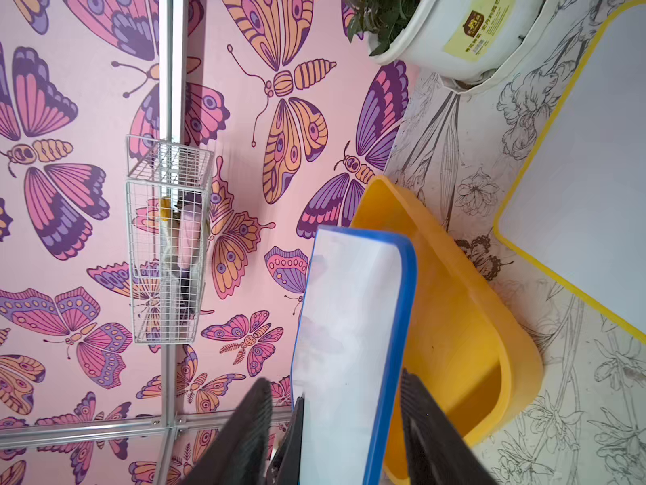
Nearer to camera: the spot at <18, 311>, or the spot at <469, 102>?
The spot at <469, 102> is closer to the camera.
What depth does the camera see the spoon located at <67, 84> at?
I can't answer that: there isn't a spoon in the photo.
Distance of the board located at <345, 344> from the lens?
Approximately 17.3 cm.
